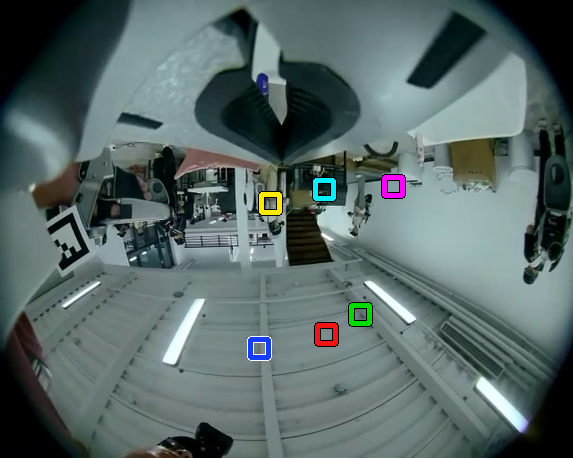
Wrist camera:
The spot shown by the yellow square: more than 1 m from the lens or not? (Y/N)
Y
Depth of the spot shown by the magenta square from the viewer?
The depth is 2.83 m.
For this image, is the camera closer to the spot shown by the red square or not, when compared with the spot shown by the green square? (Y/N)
Y
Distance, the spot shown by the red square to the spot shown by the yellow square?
My estimate is 2.08 m.
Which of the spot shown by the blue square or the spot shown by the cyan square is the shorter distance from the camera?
Closer: the spot shown by the blue square
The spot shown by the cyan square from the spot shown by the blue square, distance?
I'd say 2.76 m.
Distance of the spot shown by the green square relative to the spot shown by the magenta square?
About 3.14 m apart.
